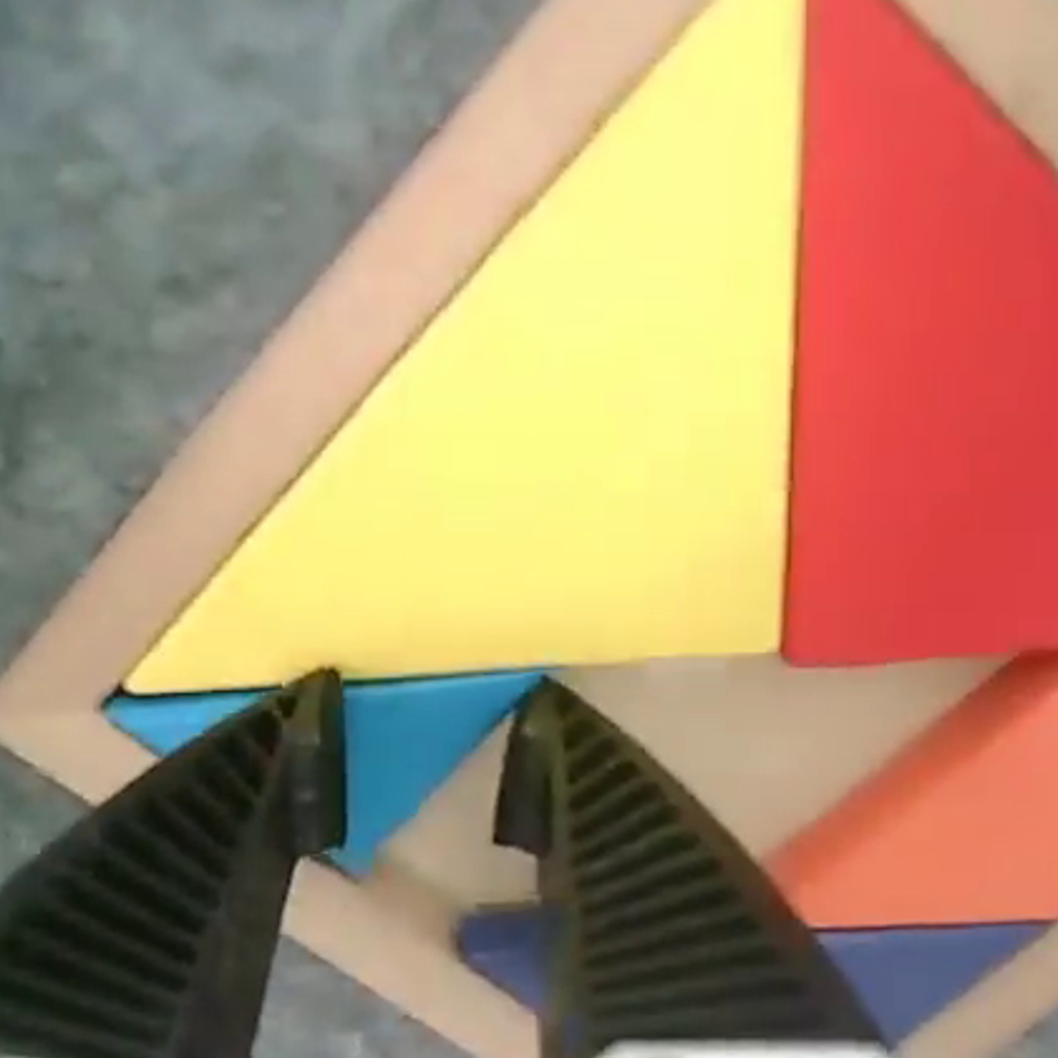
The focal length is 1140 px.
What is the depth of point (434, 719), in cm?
12.9
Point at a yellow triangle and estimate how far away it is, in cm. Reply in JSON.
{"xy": [557, 487], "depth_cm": 11.9}
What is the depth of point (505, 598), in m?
0.124
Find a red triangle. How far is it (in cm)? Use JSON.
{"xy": [998, 492], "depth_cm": 11.8}
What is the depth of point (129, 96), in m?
0.107
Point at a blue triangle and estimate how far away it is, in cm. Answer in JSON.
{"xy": [411, 726], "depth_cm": 12.9}
